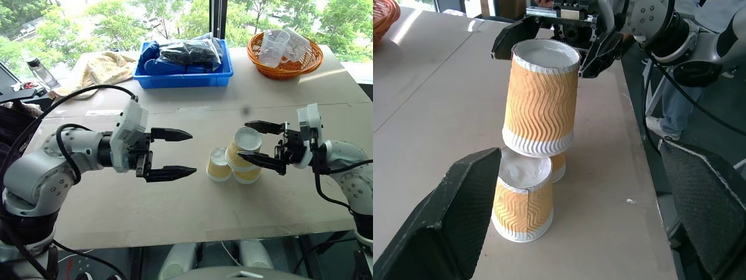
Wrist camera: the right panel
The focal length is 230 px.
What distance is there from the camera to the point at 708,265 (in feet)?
0.228

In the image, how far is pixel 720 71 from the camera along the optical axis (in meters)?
0.311

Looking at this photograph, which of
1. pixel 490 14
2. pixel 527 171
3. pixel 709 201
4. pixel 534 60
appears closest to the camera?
pixel 709 201

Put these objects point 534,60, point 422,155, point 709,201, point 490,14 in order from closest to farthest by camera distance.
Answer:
point 709,201 < point 534,60 < point 422,155 < point 490,14

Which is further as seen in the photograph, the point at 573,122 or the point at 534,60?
the point at 573,122

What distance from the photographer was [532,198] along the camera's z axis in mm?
198

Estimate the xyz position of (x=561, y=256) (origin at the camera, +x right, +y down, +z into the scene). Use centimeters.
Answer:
(0.3, 11.4, 22.6)

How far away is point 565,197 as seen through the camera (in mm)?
275

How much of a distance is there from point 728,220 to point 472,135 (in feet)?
1.046

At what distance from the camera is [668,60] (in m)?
0.327

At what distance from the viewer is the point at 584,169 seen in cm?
30.8

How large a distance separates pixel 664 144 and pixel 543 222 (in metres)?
0.166

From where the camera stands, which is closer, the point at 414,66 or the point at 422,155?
the point at 422,155

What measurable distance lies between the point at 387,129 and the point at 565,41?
271 millimetres

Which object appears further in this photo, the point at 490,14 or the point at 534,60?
the point at 490,14

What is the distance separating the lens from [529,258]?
0.722ft

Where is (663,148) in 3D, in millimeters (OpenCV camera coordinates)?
(46, 3, 102)

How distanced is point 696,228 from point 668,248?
203mm

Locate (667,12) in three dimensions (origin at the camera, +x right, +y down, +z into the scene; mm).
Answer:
(131, -155, 274)

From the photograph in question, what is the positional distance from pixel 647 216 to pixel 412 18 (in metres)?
0.709

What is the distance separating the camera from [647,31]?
0.289 metres

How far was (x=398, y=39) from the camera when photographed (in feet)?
1.651

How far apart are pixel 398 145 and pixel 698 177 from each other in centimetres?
34.1
